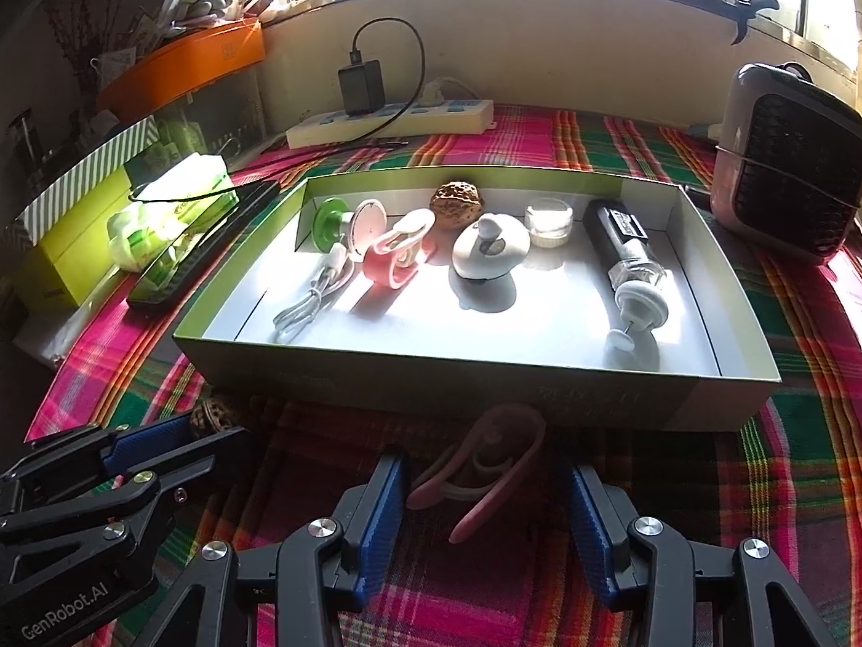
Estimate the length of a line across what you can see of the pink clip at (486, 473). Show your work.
Real size ≈ 2.3 cm
Endpoints: (458, 445), (509, 496)
Apparent size = √((509 − 458)² + (496 − 445)²) = 72 px
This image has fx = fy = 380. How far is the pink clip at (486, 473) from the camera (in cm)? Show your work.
Depth = focal length × real size / apparent size = 380 × 2.3 / 72 = 12.1 cm
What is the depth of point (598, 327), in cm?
16.5
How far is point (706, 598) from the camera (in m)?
0.061
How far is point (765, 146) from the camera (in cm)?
15.8
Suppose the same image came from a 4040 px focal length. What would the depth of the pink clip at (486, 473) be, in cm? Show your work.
Depth = focal length × real size / apparent size = 4040 × 2.3 / 72 = 129.1 cm
